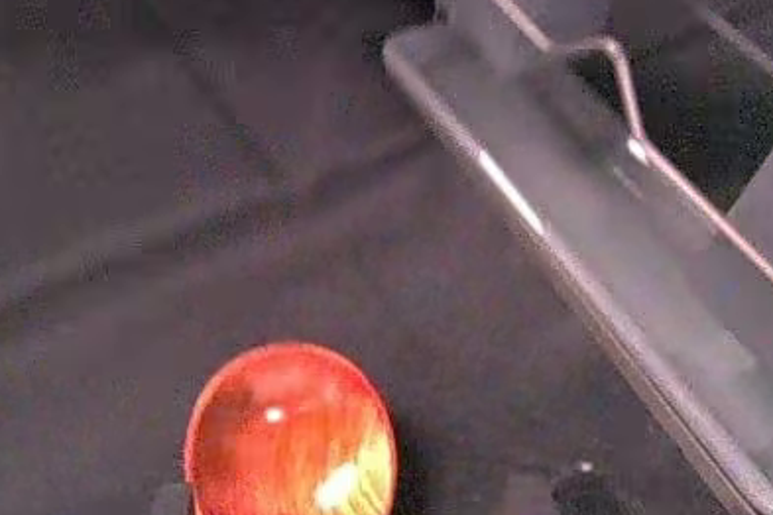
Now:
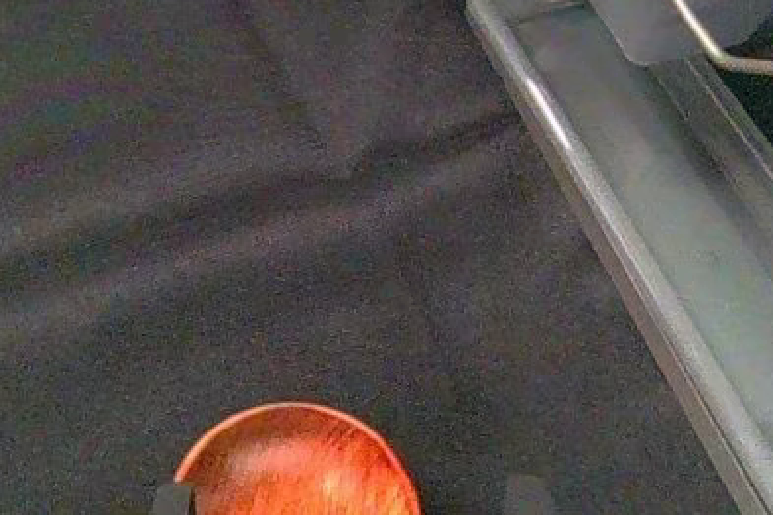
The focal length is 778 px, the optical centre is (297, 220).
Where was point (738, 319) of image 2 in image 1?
[625, 262]
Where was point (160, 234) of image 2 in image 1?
[156, 258]
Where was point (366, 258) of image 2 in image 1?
[324, 256]
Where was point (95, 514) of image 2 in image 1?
[123, 472]
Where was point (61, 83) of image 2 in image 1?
[65, 156]
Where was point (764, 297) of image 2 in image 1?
[643, 243]
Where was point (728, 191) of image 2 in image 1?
[605, 169]
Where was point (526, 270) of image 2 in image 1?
[453, 249]
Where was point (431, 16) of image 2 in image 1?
[357, 73]
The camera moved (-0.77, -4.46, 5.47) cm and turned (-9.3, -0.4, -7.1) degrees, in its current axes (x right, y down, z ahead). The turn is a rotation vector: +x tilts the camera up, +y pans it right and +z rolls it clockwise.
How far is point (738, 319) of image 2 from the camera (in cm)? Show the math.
Match in image 1: (625, 262)
Lens distortion: small
With the camera's turn undone = (625, 262) rotated by (9.3, 0.4, 7.1) degrees = (632, 176)
Shift in y = 176 − 319 = -143 px
Pixels from centre = 176 − 220 = -44 px
Depth = (focal length × move down − pixels from centre × move ahead) / shift = (778 × (-4.46) − (-44) × 5.47) / (-143) = (-3469.88 − (-240.68)) / (-143) = -3229.2 / (-143) = 22.6 cm
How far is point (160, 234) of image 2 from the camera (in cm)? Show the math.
Match in image 1: (156, 258)
Lens distortion: small
With the camera's turn undone = (156, 258) rotated by (9.3, 0.4, 7.1) degrees = (165, 114)
Shift in y = 114 − 234 = -120 px
Pixels from centre = 114 − 220 = -106 px
Depth = (focal length × move down − pixels from centre × move ahead) / shift = (778 × (-4.46) − (-106) × 5.47) / (-120) = (-3469.88 − (-579.82)) / (-120) = -2890.06 / (-120) = 24.1 cm
